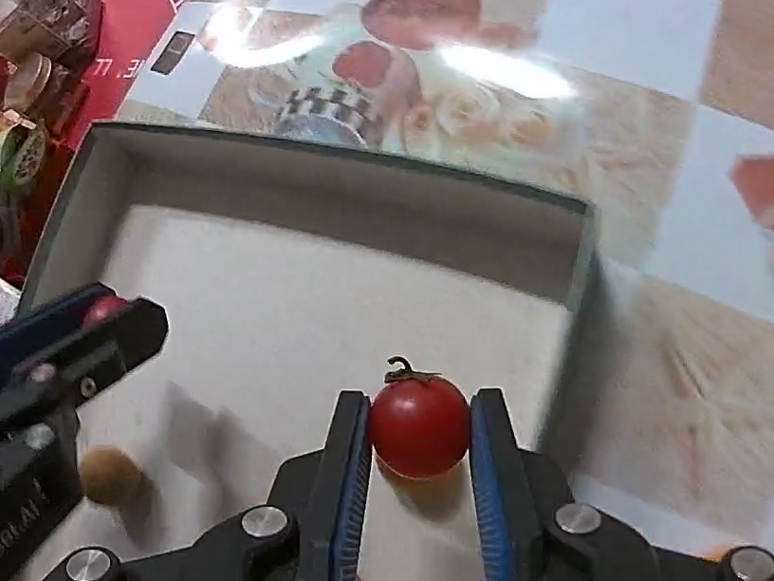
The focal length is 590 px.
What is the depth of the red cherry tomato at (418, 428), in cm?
12.7
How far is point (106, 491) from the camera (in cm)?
18.0
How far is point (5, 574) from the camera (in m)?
0.076
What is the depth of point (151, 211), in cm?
23.6
